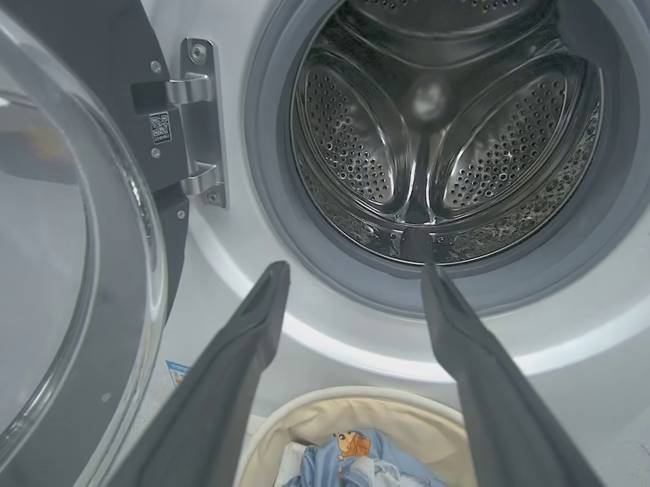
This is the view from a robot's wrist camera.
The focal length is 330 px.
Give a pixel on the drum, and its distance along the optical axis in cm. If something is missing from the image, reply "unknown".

(350, 270), 36.5 centimetres

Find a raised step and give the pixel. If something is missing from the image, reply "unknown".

unknown

